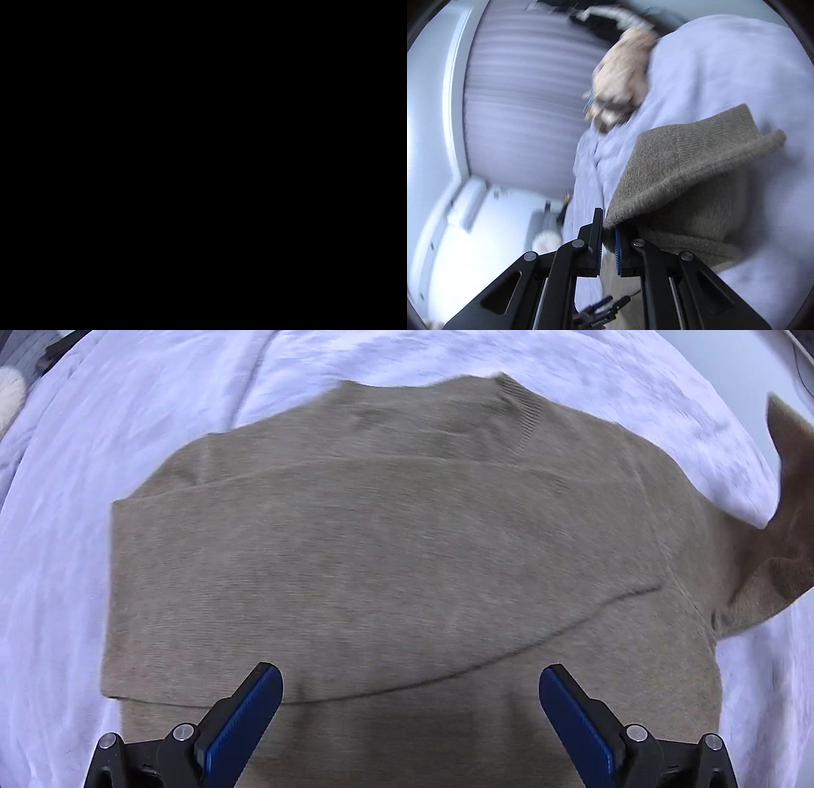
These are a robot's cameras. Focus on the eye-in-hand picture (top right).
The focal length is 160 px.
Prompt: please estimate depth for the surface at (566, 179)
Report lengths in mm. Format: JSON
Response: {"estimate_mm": 2141}

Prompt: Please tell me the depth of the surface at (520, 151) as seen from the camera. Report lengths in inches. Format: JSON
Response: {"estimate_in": 67.1}

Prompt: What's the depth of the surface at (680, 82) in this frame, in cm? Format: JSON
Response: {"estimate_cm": 24.9}

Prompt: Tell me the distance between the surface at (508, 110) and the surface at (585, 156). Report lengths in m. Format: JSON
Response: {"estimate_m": 1.038}

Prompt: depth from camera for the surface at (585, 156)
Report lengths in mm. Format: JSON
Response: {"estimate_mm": 1224}

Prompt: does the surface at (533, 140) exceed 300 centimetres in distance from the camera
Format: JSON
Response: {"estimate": false}

